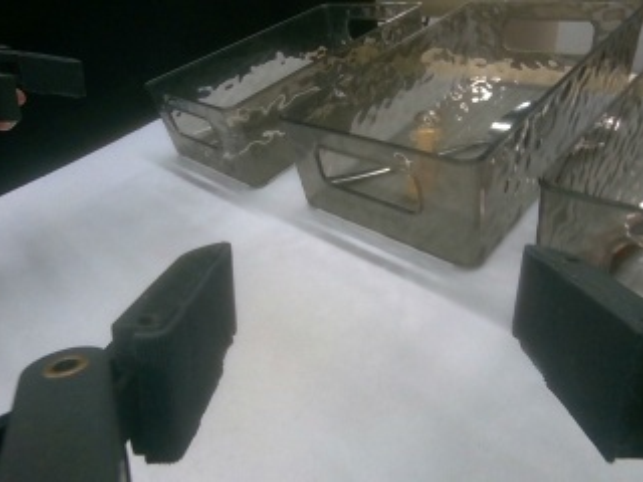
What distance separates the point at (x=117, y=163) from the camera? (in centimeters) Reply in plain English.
Along the camera's viewing axis, the point at (x=117, y=163) is 49.4 centimeters out.
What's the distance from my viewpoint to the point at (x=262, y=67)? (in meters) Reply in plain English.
The z-distance from the camera to the point at (x=262, y=67) is 0.516 meters.
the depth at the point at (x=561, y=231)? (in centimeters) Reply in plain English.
The point at (x=561, y=231) lies at roughly 19.0 centimeters from the camera.
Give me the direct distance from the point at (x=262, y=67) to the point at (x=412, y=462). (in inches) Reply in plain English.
As the crow flies, the point at (x=262, y=67) to the point at (x=412, y=462) is 18.1 inches.
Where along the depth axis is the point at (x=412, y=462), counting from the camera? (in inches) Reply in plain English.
In this image, the depth of the point at (x=412, y=462) is roughly 7.2 inches.
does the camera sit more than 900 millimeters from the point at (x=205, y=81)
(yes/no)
no
